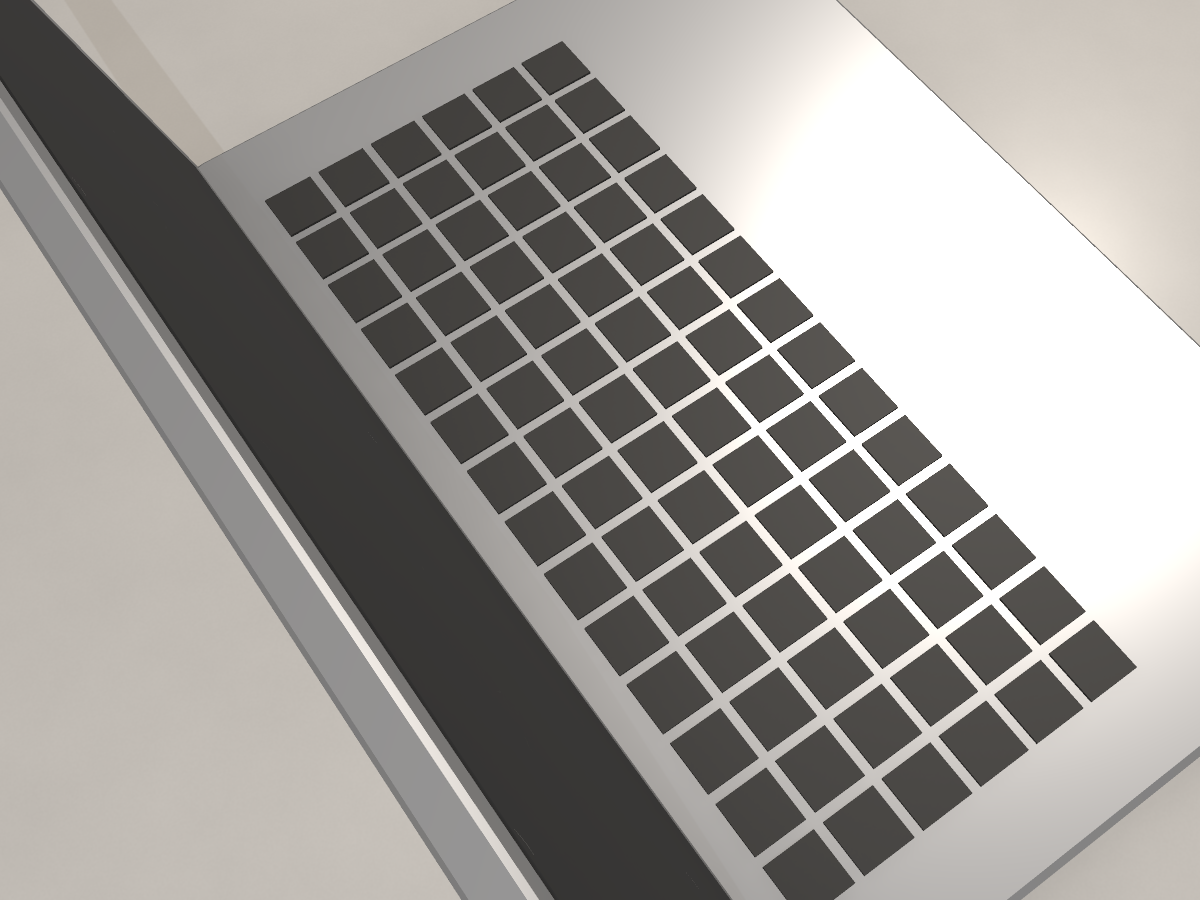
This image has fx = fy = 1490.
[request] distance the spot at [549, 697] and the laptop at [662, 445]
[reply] The real-world distance between the spot at [549, 697] and the laptop at [662, 445] is approximately 11.7 centimetres.
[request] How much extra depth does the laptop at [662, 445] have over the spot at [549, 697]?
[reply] Measured from the camera, the laptop at [662, 445] sits behind the spot at [549, 697] by 9.9 centimetres.
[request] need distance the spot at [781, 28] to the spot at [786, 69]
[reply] distance from the spot at [781, 28] to the spot at [786, 69] is roughly 1.8 centimetres
